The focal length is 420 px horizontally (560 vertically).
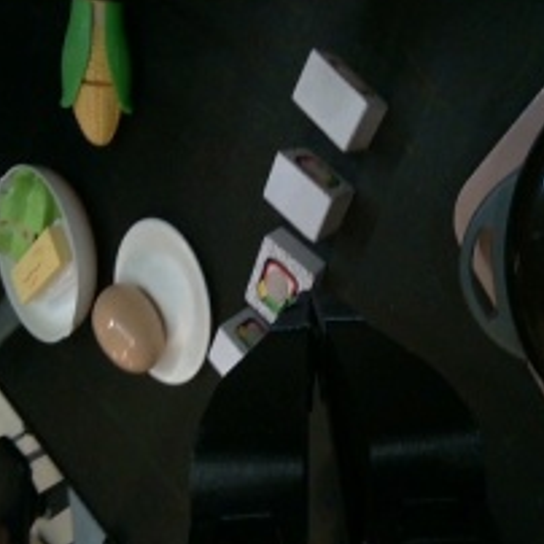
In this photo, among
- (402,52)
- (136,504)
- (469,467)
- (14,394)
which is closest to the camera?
(469,467)

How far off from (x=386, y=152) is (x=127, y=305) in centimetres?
23.4

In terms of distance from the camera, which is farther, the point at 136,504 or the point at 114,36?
the point at 136,504

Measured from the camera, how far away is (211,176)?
1.006 feet

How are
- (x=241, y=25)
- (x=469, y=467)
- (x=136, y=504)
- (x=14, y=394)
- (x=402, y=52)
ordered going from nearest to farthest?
(x=469, y=467) < (x=402, y=52) < (x=241, y=25) < (x=136, y=504) < (x=14, y=394)

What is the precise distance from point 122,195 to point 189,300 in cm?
9.4

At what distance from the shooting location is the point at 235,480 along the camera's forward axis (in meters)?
0.07

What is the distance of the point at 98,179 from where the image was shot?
383mm

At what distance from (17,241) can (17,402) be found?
19.5cm

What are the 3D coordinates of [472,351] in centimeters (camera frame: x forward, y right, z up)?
(22.2, 10.8, -3.2)

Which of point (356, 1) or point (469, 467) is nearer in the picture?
point (469, 467)

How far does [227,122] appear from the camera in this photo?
291 mm

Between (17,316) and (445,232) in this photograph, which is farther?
(17,316)

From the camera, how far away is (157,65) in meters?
0.32

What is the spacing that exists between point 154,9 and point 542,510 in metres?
0.34

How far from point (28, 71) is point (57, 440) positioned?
0.31 metres

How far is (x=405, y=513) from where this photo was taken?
7.0 cm

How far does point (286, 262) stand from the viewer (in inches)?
10.03

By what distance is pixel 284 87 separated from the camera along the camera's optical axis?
262mm

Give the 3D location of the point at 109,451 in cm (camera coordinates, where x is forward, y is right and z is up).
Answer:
(44.7, -16.9, -13.9)

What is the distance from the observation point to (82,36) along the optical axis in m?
0.32

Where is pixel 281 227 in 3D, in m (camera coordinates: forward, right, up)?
(0.282, 0.007, 0.022)

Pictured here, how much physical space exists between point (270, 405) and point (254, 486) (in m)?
0.01
